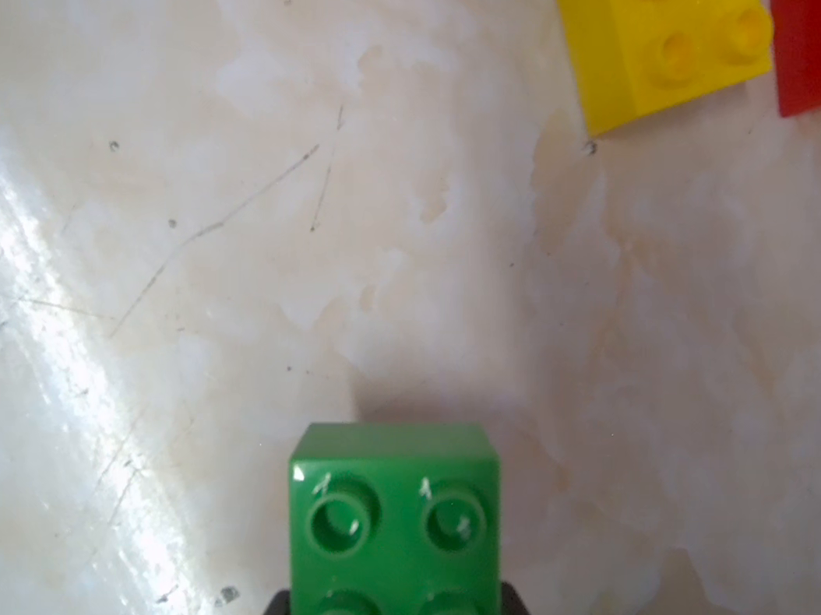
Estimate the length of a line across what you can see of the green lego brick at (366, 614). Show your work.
Real size ≈ 3.3 cm
Edges: (290, 614), (499, 614)
Size in pixels = 499 - 290 = 209 px
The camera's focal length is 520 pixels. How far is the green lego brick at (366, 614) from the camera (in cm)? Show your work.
Distance from the camera = focal length · real size / size in pixels = 520 · 3.3 / 209 = 8.2 cm
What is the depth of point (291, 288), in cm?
11.3
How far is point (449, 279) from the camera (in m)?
0.119
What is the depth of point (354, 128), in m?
0.112
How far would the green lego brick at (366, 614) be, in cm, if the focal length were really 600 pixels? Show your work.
Distance from the camera = focal length · real size / size in pixels = 600 · 3.3 / 209 = 9.5 cm
